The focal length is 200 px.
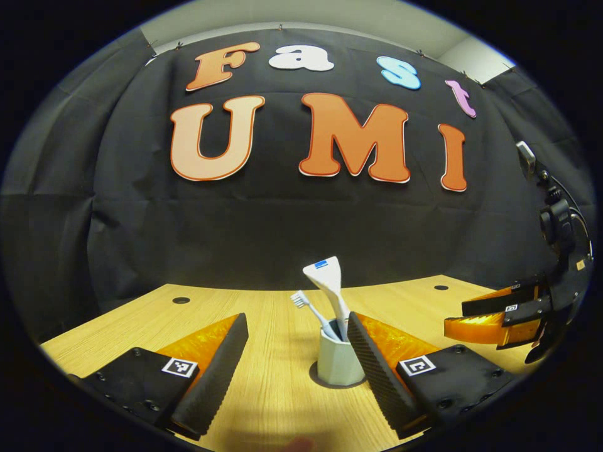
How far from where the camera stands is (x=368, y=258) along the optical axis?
60.0cm

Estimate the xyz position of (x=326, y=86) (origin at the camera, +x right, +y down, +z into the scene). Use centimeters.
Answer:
(8.7, -51.8, 50.4)

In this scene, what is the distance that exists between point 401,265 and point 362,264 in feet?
0.502

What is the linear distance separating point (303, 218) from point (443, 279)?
1.969 feet

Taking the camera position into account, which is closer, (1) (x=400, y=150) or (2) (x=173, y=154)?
(2) (x=173, y=154)

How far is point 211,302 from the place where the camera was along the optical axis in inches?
18.41

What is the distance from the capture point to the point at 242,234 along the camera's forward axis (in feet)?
1.791

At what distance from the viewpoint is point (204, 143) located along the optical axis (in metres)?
0.492

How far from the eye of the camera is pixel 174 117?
463mm

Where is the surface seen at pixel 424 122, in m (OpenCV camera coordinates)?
(0.464, -0.444, 0.556)

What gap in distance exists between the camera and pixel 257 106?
49.0 cm

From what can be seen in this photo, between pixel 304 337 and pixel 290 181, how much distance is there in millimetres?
438

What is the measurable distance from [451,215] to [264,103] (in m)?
0.783

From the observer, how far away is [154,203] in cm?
49.8

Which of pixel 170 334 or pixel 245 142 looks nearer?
pixel 170 334

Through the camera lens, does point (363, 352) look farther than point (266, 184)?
No

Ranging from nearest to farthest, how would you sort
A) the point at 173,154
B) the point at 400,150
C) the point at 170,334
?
the point at 170,334 → the point at 173,154 → the point at 400,150

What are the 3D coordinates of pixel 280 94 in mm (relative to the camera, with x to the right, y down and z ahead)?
(-60, -461, 493)

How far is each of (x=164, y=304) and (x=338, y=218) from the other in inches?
22.11

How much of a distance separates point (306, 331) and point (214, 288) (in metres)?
0.347

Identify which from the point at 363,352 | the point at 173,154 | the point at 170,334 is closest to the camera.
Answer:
the point at 363,352

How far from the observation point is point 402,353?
0.243 feet

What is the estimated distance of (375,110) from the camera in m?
0.532
